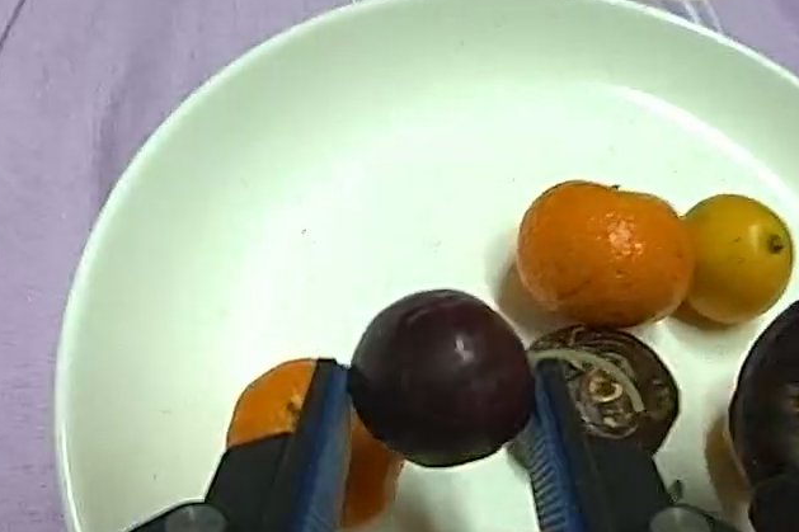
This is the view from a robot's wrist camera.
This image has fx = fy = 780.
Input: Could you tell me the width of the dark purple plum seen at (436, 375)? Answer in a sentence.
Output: The breadth of the dark purple plum seen at (436, 375) is about 2.6cm.
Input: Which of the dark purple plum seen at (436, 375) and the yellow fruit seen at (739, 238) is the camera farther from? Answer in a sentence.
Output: In terms of distance to the camera, between the dark purple plum seen at (436, 375) and the yellow fruit seen at (739, 238) the larger belongs to the yellow fruit.
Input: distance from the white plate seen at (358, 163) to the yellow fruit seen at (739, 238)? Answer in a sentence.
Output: The direct distance between the white plate seen at (358, 163) and the yellow fruit seen at (739, 238) works out to 10.7cm.
